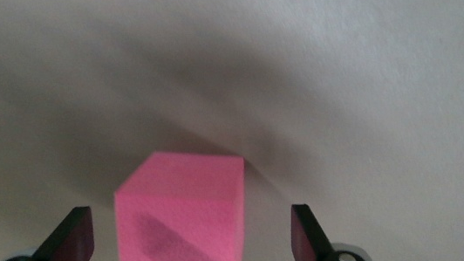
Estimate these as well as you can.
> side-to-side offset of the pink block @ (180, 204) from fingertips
0.5 cm to the left.
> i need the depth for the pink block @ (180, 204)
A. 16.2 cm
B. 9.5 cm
A.
